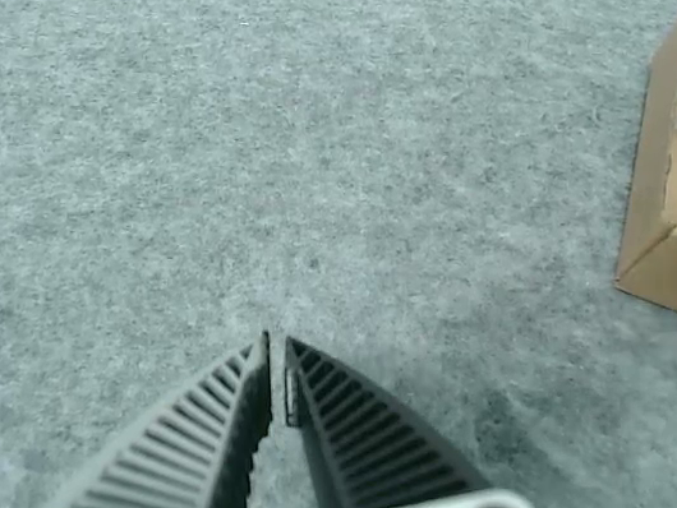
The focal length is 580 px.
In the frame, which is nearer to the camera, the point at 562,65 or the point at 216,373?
the point at 216,373

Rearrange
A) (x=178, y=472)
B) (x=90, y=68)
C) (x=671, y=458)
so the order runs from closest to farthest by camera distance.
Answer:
(x=178, y=472)
(x=671, y=458)
(x=90, y=68)

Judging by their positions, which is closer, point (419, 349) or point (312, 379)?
point (312, 379)

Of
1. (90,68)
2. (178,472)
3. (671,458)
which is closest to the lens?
(178,472)

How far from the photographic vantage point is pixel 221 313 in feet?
0.739

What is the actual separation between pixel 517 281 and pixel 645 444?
0.074 metres

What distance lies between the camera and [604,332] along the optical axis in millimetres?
227

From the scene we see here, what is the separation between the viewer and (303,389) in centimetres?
11.4

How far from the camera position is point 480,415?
0.211 meters

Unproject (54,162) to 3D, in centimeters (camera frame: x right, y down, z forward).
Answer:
(-12.4, -4.0, 25.3)

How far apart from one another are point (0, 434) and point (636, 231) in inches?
9.75

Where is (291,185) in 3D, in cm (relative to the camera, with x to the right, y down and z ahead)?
(-2.0, -3.0, 25.0)

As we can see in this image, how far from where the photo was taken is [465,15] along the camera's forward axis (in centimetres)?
31.1

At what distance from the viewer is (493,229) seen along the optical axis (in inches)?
9.59

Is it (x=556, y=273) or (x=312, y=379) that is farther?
(x=556, y=273)

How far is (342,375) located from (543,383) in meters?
0.128

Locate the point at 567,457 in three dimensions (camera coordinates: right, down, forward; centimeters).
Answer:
(8.1, 7.2, 20.4)

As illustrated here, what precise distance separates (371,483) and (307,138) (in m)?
0.197

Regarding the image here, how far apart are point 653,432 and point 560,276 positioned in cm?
6.6

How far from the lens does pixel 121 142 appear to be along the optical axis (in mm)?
259

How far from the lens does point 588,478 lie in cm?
20.1

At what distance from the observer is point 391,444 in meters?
0.095

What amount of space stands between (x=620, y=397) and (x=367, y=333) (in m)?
0.096
